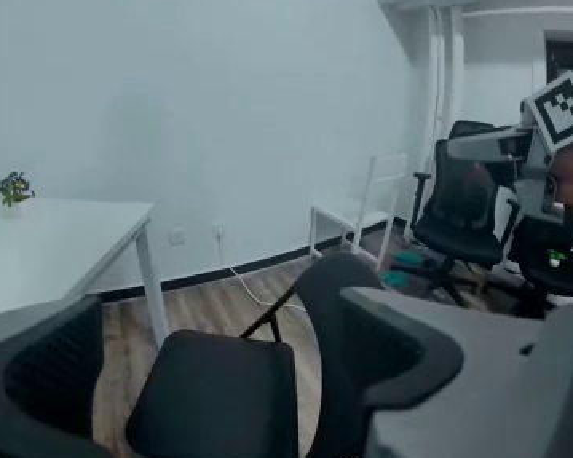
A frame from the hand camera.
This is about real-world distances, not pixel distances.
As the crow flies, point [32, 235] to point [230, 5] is 1.374 metres.
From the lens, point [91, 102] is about 0.745 metres away.
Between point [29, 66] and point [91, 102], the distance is 0.355 metres.
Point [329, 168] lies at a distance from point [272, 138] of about 0.545 metres.
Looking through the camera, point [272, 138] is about 1.369 metres away.
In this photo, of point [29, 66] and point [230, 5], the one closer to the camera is point [29, 66].
